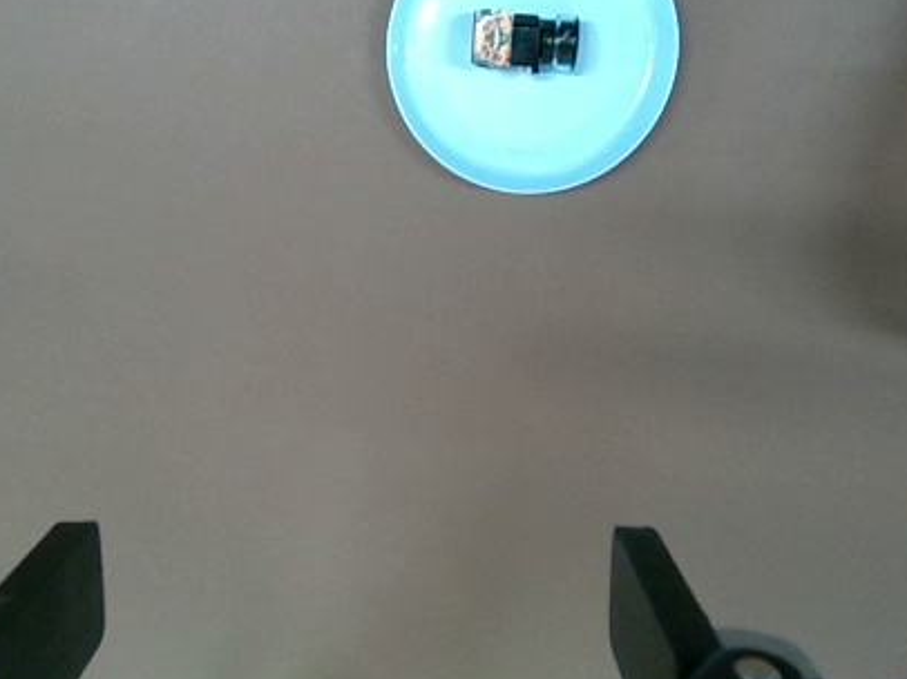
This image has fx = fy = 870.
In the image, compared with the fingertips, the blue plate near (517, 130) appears higher.
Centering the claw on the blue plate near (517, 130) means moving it 3.1 inches right and 4.0 inches up.
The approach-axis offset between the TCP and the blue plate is 16.6 inches.
